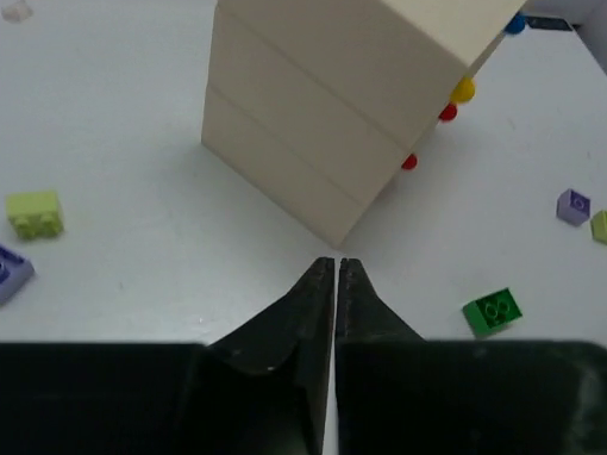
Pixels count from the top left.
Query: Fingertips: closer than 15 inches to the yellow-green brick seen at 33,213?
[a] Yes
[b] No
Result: [a]
